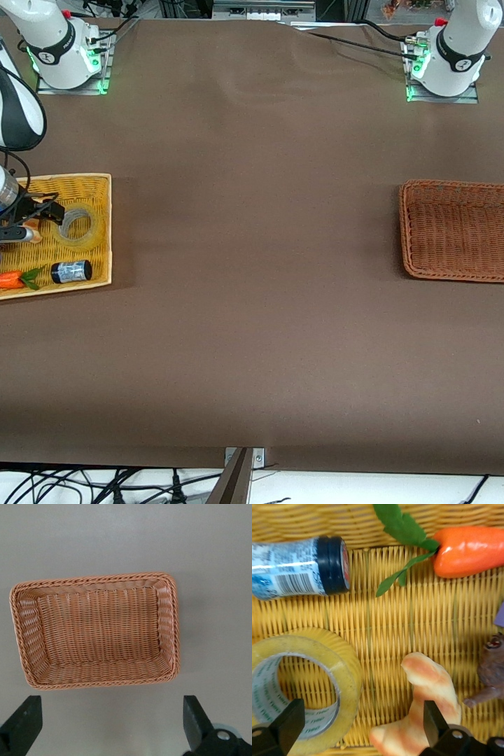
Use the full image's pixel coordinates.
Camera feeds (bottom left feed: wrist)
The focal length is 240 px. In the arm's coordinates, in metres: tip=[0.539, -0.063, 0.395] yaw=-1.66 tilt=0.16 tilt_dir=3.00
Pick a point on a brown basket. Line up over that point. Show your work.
Brown basket: pixel (94, 579)
Spot straight below the gripper: (124, 595)
Gap right in the picture ≈ -0.057 m
Gap up in the picture ≈ 0.042 m
Picture right, in the arm's axes = (cos(yaw), sin(yaw)) = (cos(-1.66), sin(-1.66)) = (-0.089, -0.996)
Picture up, in the arm's axes = (-sin(yaw), cos(yaw)) = (0.996, -0.089)
Move = gap right · picture right + gap up · picture up = -0.057 · (-0.089, -0.996) + 0.042 · (0.996, -0.089) = (0.047, 0.053) m
Target = tip + move = (0.539, -0.063) + (0.047, 0.053) = (0.586, -0.010) m
Distance to move = √(0.047² + 0.053²) = 0.071 m
Lined up before moving (within 0.02 m)? 0.071 ≥ 0.02, so no
